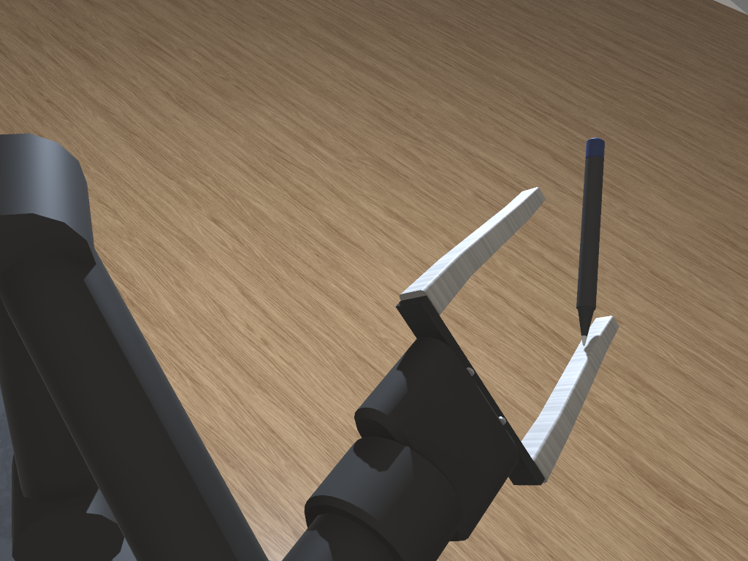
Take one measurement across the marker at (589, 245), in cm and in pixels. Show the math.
Physical size ≈ 13.8 cm
Endpoints: (583, 345), (596, 138)
Size in the image = √((596 − 583)² + (345 − 138)²) = 207 px
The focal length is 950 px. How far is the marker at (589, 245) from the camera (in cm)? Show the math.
Depth = focal length × physical size ÷ size in the image = 950 × 13.8 ÷ 207 = 63.3 cm
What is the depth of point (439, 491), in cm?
43.8
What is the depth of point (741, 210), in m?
3.027
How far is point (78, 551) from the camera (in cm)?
56.9
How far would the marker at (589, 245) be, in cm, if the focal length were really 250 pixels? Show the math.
Depth = focal length × physical size ÷ size in the image = 250 × 13.8 ÷ 207 = 16.7 cm
